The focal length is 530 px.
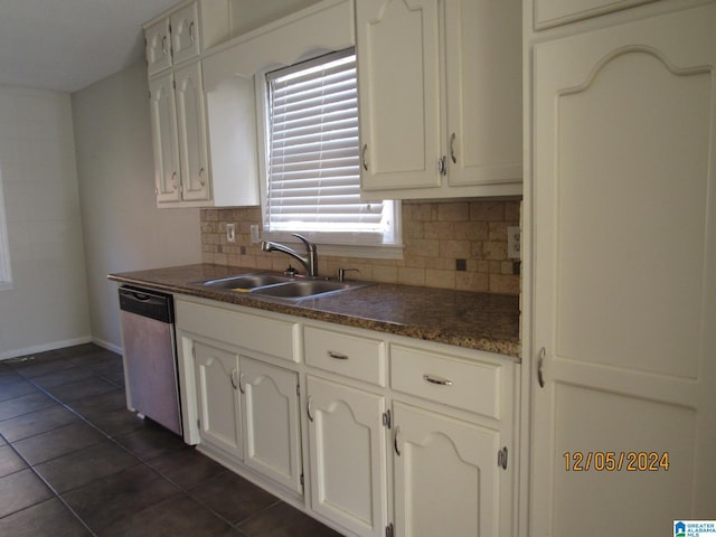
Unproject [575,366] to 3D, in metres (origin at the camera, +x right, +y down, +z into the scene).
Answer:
(0.54, 0.24, 1.32)

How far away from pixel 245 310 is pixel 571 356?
4.61 ft

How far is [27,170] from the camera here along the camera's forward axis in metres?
4.83

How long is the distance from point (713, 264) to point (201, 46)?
269 centimetres

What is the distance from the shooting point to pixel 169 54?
315cm

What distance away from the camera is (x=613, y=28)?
46.7 inches

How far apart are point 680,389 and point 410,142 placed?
1.19 meters

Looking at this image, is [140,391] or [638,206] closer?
[638,206]

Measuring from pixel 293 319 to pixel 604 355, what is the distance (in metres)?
1.16

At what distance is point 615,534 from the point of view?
132 centimetres

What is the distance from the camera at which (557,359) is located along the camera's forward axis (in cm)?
135

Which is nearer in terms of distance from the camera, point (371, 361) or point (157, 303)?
point (371, 361)

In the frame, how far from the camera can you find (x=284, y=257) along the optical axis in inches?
124

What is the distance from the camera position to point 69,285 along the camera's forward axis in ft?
16.8

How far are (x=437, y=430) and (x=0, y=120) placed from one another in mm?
4842

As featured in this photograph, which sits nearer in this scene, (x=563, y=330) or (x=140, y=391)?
(x=563, y=330)

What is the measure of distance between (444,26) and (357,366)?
3.93ft

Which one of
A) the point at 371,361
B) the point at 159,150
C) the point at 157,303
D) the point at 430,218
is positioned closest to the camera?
the point at 371,361

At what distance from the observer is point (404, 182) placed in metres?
1.98

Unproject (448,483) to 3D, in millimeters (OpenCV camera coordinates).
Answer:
(280, 670, 1645)

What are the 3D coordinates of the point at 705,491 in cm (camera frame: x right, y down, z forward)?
(77, 50, 118)

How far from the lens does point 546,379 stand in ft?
4.50

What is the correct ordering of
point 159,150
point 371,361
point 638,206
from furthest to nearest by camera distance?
1. point 159,150
2. point 371,361
3. point 638,206
